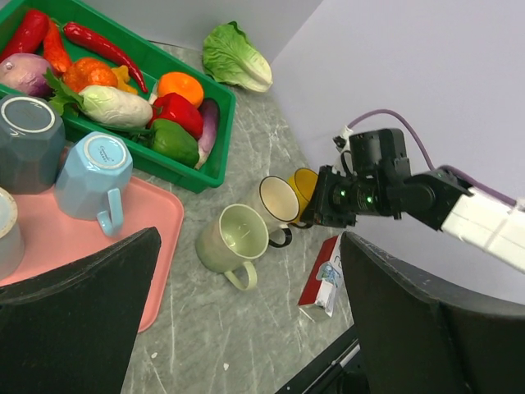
(1) Judging by the camera view, is the pink tray at pixel 59,240 farther away than 80 cm from the gripper's fingertips, straight-line? (yes/no)
Solution: no
(2) Does forward motion of 30 cm put the gripper's fingertips on the far side of the point level with the mug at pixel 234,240? (yes/no)
Solution: yes
(3) For the mug, the stationary target, which direction must the pink tray at pixel 59,240 be moved horizontally in the image?
Solution: right
